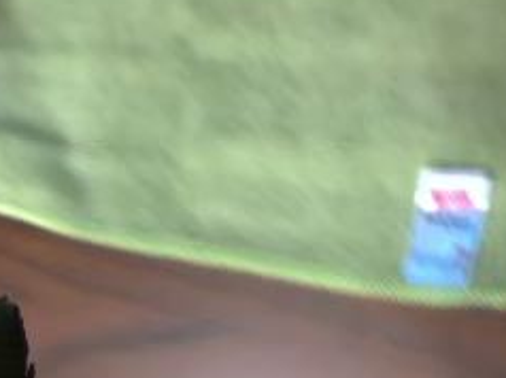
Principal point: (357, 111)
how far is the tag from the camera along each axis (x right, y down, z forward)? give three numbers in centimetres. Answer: (2.8, 3.7, 21.7)
